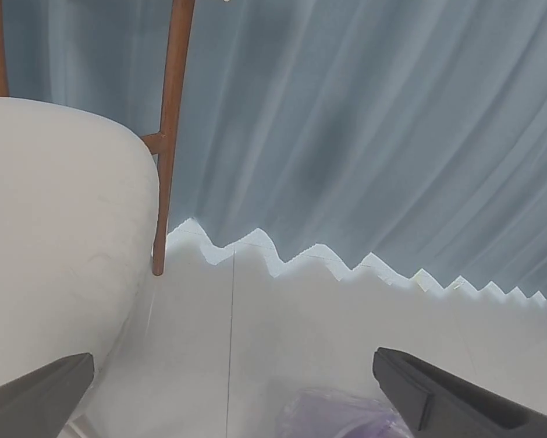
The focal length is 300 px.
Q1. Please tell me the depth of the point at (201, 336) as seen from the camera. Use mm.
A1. 626

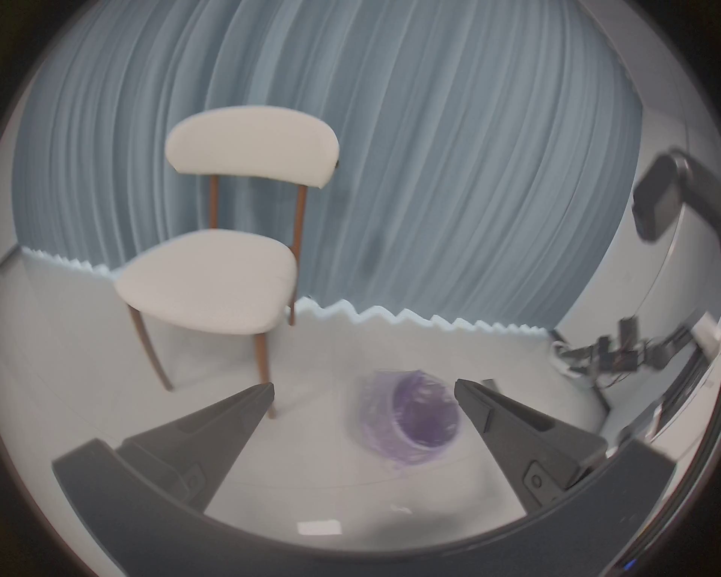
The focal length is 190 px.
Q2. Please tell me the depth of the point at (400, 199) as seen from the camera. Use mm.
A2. 693

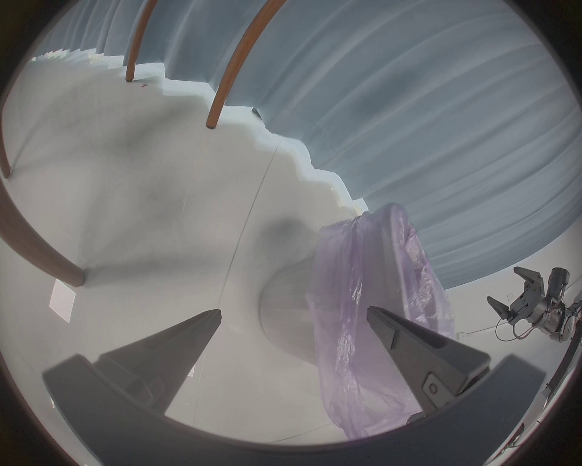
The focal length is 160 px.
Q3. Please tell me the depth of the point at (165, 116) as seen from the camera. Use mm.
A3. 251

